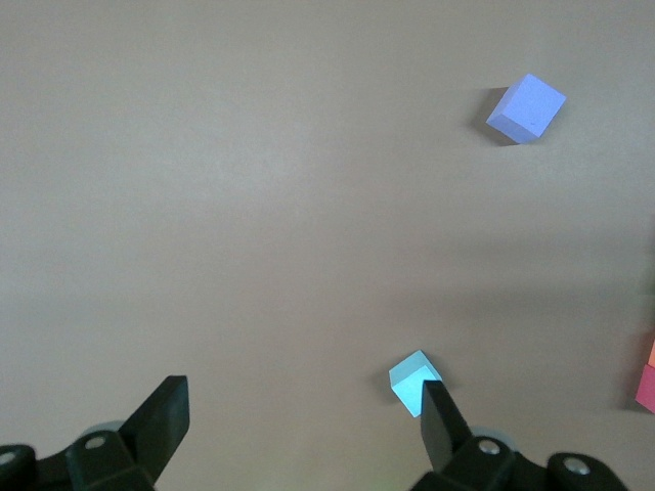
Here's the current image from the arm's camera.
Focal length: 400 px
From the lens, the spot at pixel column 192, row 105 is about 60.6 centimeters away.
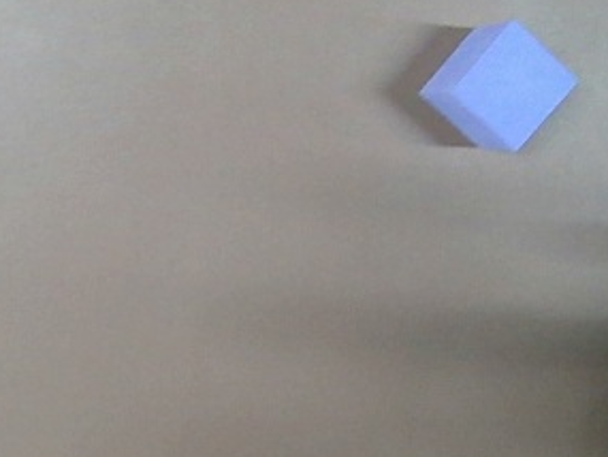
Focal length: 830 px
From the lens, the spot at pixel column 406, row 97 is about 59.6 centimeters away.
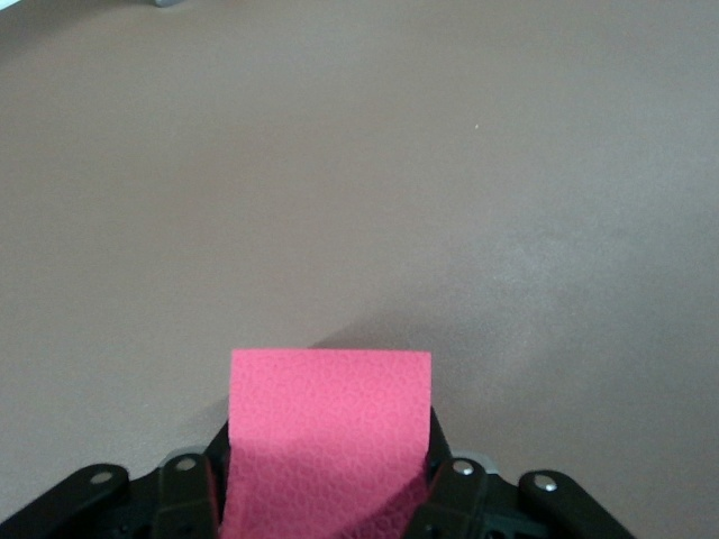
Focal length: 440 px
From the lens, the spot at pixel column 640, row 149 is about 21.4 centimeters away.
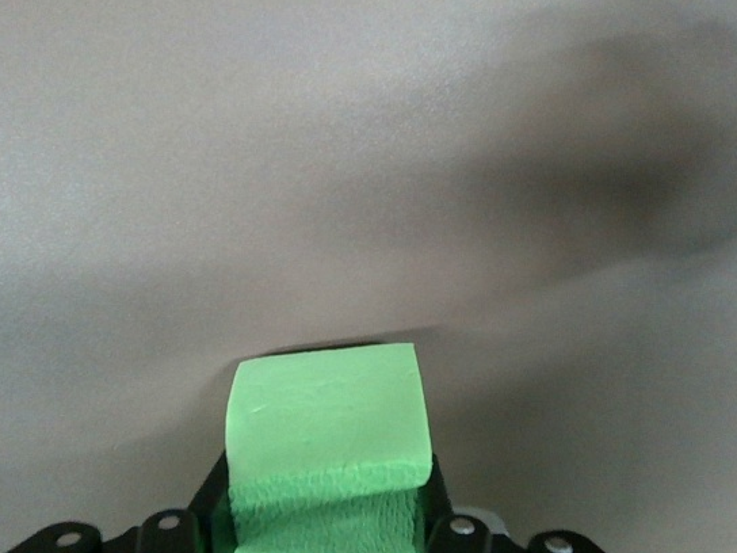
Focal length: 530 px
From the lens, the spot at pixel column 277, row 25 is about 17.6 centimeters away.
